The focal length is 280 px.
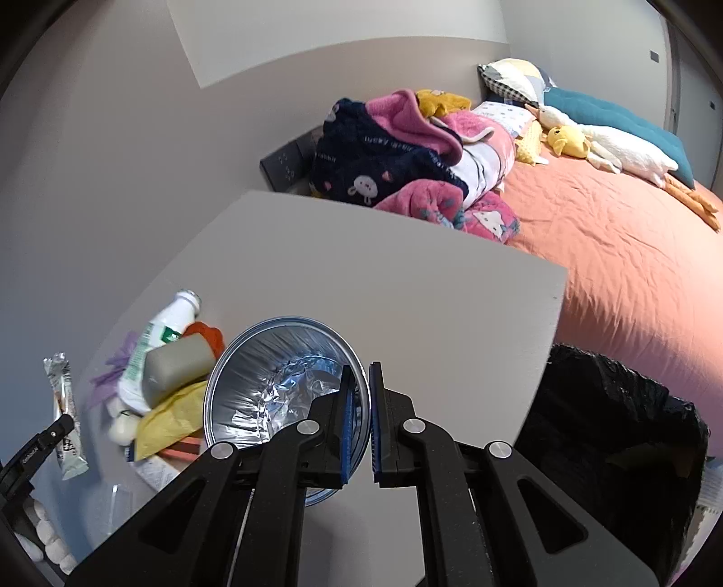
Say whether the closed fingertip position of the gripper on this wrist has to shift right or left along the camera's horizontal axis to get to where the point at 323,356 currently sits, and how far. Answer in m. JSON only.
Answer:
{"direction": "left", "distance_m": 0.020}

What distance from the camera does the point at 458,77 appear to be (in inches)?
34.25

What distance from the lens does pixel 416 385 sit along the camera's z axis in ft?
0.59

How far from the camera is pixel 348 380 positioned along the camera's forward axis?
10.2 cm

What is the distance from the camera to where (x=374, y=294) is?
9.25 inches

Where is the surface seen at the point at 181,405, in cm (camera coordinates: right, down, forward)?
(-13.7, 7.6, 16.7)

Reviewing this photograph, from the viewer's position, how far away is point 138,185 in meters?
0.28

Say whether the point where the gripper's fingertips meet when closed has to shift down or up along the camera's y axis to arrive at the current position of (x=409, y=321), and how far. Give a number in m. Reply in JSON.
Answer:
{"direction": "up", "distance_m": 0.024}

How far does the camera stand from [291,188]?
20.18 inches

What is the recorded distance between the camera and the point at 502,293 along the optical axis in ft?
0.67

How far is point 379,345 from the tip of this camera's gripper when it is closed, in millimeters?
76

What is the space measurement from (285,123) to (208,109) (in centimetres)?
16.6

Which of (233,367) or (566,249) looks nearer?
(233,367)

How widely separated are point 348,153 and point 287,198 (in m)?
0.14

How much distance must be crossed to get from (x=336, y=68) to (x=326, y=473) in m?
0.70

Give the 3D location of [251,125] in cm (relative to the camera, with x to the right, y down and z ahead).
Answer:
(-19.7, -31.9, 39.0)

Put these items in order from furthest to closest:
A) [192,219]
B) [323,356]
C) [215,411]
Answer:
[192,219]
[323,356]
[215,411]

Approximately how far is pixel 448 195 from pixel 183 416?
1.333 ft

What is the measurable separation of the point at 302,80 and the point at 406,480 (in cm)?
62.3

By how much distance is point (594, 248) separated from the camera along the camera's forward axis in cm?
53.0

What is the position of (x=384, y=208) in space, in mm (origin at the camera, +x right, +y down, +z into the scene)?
(33, -140, 390)

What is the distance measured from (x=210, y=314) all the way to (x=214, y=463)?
0.822ft

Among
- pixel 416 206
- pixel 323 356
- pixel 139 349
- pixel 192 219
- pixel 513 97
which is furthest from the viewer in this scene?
pixel 513 97

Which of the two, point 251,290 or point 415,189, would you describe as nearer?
point 251,290

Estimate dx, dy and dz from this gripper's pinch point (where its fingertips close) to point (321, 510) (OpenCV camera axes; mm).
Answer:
(-27, 94, 10)

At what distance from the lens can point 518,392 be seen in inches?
6.19
